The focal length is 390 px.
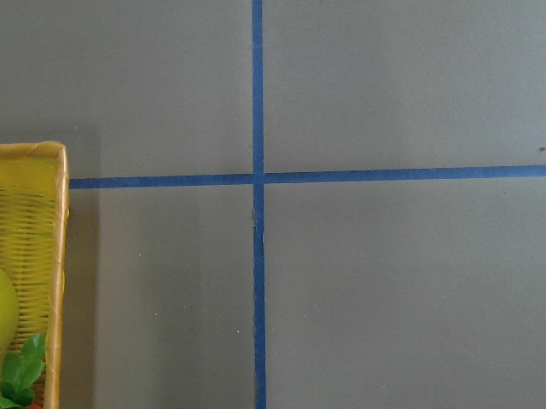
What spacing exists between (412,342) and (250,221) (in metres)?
0.18

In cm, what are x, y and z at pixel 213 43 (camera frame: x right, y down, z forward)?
(-6.0, -15.8, 39.0)

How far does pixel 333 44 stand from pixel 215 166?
0.17 m

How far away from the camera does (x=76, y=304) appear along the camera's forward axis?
1.197 feet

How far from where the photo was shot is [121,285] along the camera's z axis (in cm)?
36.6

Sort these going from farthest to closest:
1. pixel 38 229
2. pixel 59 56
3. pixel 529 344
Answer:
1. pixel 59 56
2. pixel 38 229
3. pixel 529 344

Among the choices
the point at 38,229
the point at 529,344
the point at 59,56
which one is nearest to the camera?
the point at 529,344

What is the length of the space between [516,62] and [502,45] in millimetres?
21

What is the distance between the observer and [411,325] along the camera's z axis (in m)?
0.35

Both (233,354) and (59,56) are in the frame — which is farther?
(59,56)

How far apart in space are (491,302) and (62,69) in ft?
1.53

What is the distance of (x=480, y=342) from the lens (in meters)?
0.35

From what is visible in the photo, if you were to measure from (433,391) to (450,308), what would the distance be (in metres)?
0.07

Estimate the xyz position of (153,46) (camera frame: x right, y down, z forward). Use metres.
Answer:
(-0.120, -0.157, 0.393)

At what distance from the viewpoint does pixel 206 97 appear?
38.4cm

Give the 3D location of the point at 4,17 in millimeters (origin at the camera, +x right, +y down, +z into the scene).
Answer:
(-280, -193, 407)

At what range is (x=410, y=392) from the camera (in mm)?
345

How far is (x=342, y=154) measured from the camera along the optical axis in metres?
0.37

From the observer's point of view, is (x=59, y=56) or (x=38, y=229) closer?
(x=38, y=229)

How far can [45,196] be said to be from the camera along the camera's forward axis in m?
0.37

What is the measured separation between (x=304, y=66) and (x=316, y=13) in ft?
0.18

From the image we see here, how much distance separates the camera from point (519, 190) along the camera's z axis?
0.36 meters

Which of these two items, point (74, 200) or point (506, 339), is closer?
point (506, 339)
